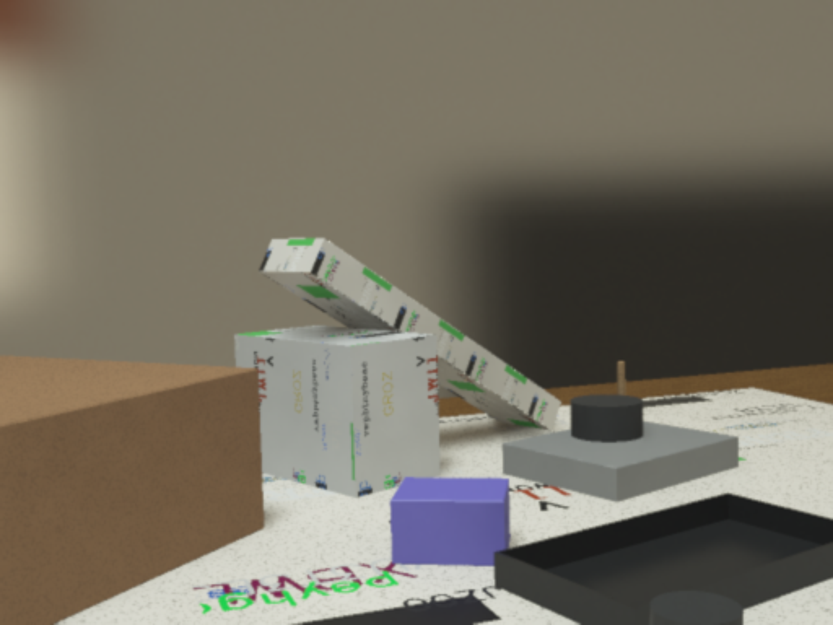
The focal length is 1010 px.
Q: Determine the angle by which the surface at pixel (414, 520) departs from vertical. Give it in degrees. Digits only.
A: 0
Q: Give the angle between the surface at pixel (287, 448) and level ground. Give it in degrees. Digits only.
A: 90
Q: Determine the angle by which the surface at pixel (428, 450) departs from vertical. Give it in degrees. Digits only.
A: 0
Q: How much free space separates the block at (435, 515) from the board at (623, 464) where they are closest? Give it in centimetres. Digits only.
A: 8.1
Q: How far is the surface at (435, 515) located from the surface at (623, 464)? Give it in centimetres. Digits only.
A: 13.8
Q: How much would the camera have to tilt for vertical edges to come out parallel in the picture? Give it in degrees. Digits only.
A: 5
